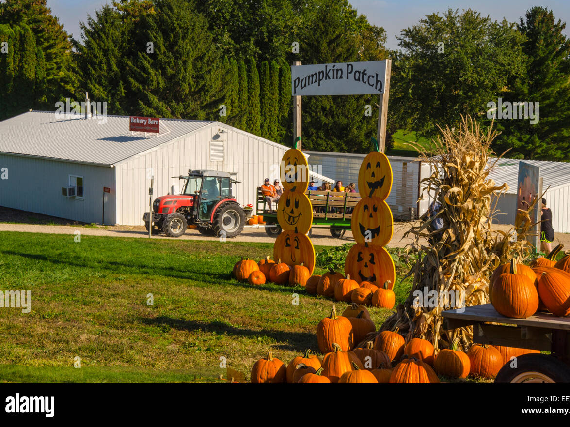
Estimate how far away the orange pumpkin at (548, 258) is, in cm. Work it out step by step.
Endpoints: (530, 266), (563, 245)
Actual size ≈ 41.1 cm
Size in the image = sqrt((563 - 530)^2 + (266 - 245)^2) = 39 px
Focal length ≈ 640 px
Depth = focal length * actual size / size in the image = 640 * 41.1 / 39 = 674.5 cm
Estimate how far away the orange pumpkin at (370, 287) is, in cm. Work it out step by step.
Endpoints: (360, 282), (377, 289)
Actual size ≈ 31.6 cm
Size in the image = sqrt((377 - 360)^2 + (289 - 282)^2) = 18 px
Depth = focal length * actual size / size in the image = 640 * 31.6 / 18 = 1123.6 cm
